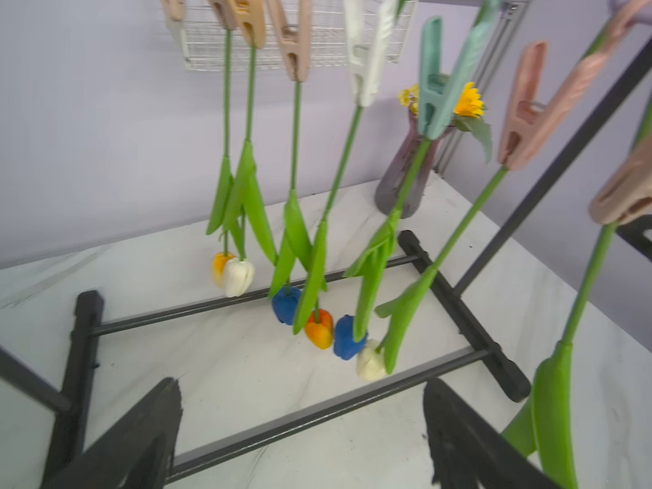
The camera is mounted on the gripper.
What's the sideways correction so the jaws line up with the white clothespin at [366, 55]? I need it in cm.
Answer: 3.0 cm right
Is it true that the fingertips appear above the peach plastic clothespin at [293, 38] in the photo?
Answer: no
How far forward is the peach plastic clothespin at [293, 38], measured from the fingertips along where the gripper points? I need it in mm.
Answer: 159 mm
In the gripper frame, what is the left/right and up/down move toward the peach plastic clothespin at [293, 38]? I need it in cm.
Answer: 0.8 cm left and 11.2 cm up
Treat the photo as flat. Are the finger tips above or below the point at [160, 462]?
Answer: above
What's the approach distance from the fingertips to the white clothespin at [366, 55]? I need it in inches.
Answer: 3.8 in
